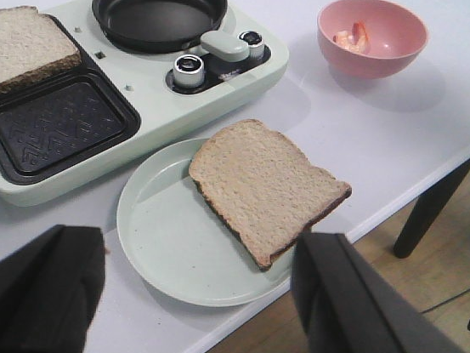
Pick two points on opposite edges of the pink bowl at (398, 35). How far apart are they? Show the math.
Real size ≈ 13.3 cm
Edge pixels: (318, 37), (427, 37)
Apparent size = 427 − 318 = 109 px
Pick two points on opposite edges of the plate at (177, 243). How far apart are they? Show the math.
Real size ≈ 16.9 cm
Edge pixels: (140, 166), (246, 302)
Apparent size = √((246 − 140)² + (302 − 166)²) = 172 px
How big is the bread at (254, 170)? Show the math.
Real size ≈ 13.3 cm
Edge pixels: (219, 132), (306, 228)
Apparent size = √((306 − 219)² + (228 − 132)²) = 130 px
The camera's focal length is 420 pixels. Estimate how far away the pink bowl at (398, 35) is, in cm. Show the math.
Depth = focal length × real size / apparent size = 420 × 13.3 / 109 = 51.2 cm
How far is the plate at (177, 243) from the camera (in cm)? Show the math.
Depth = focal length × real size / apparent size = 420 × 16.9 / 172 = 41.3 cm
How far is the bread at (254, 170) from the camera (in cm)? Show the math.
Depth = focal length × real size / apparent size = 420 × 13.3 / 130 = 43.0 cm
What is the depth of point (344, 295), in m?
0.084
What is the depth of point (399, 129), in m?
0.494
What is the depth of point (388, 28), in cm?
56.2
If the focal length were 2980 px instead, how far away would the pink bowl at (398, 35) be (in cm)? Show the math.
Depth = focal length × real size / apparent size = 2980 × 13.3 / 109 = 363.6 cm
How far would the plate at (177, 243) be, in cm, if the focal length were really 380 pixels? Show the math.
Depth = focal length × real size / apparent size = 380 × 16.9 / 172 = 37.3 cm
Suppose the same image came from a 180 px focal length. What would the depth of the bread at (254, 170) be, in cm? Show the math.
Depth = focal length × real size / apparent size = 180 × 13.3 / 130 = 18.4 cm
